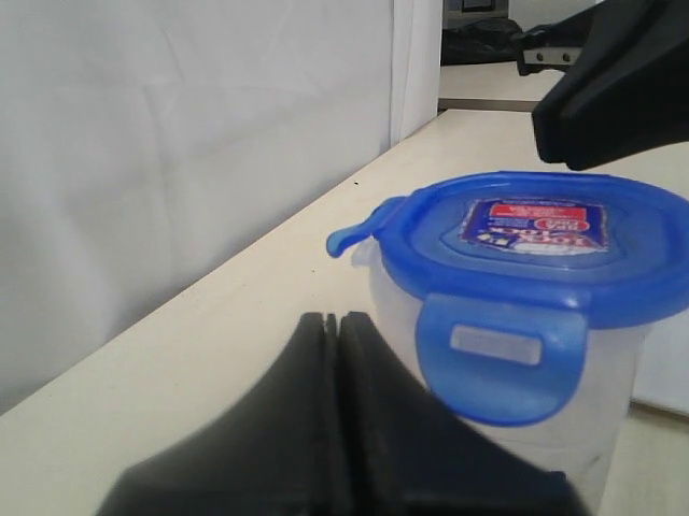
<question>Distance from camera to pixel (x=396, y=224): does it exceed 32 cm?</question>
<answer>no</answer>
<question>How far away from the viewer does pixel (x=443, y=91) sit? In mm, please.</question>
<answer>It's 1305 mm away.</answer>
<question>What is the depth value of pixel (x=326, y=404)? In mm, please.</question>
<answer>I'd say 78 mm.</answer>
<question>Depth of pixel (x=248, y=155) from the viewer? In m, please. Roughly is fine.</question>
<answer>Maybe 0.57 m.</answer>
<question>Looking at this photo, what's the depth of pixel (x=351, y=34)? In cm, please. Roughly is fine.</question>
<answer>73 cm.</answer>
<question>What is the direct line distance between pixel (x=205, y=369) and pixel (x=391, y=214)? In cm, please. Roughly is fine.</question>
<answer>~28 cm</answer>
